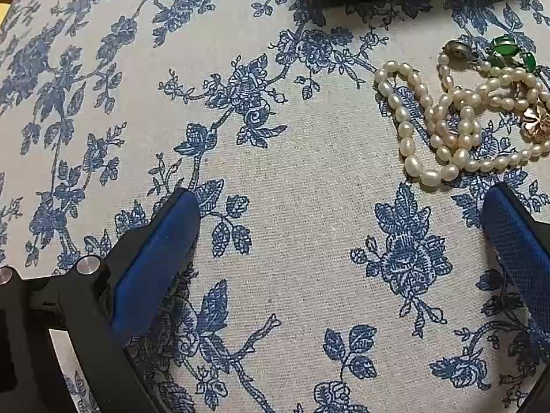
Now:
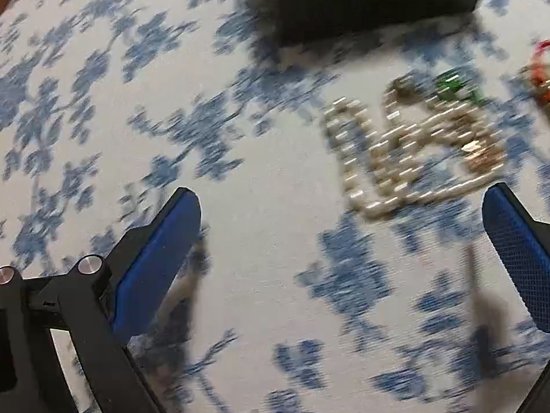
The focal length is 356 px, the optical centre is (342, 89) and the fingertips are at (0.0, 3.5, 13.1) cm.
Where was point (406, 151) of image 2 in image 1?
[463, 118]
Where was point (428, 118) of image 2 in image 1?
[484, 83]
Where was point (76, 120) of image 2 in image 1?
[101, 88]
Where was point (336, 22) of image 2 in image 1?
out of view
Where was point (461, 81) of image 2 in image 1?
[514, 47]
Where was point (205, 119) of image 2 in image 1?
[245, 83]
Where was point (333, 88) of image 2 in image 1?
[383, 51]
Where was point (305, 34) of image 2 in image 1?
out of view
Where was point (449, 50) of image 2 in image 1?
[499, 16]
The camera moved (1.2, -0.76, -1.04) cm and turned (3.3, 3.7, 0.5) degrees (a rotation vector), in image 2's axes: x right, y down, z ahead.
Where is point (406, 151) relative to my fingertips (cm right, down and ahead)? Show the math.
Same point in image 1: (463, 118)
Lens distortion: too large to triangulate
Depth ≈ 14.5 cm
Right of the camera = (x - centre x) * depth / focal length = (406 - 342) * 14.5 / 356 = 2.6 cm
Down from the camera = (y - centre y) * depth / focal length = (151 - 89) * 14.5 / 356 = 2.5 cm
From the fingertips = (right, down, depth) - fingertips = (2.6, 2.5, 14.5) - (0.0, 3.5, 13.1) = (2.6, -1.0, 1.4) cm
Between the fingers? no
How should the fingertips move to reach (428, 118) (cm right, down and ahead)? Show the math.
Same point in image 1: (484, 83)
Lens distortion: too large to triangulate
Depth ≈ 15.7 cm
Right of the camera = (x - centre x) * depth / focal length = (428 - 342) * 15.7 / 356 = 3.8 cm
Down from the camera = (y - centre y) * depth / focal length = (118 - 89) * 15.7 / 356 = 1.3 cm
From the fingertips = (right, down, depth) - fingertips = (3.8, 1.3, 15.7) - (0.0, 3.5, 13.1) = (3.8, -2.2, 2.6) cm
Between the fingers? no
